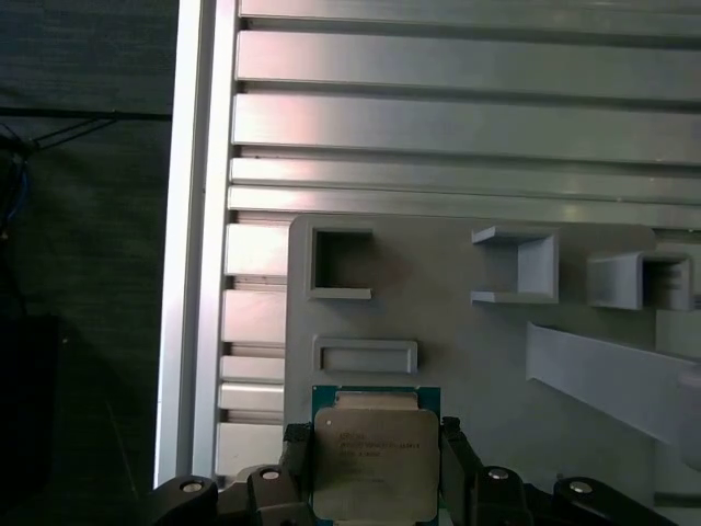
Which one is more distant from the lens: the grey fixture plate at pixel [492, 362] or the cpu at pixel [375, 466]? The grey fixture plate
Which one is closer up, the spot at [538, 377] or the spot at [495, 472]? The spot at [495, 472]
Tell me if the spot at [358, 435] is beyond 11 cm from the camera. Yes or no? Yes
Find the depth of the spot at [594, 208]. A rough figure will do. 26 cm
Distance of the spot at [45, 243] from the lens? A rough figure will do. 111 cm
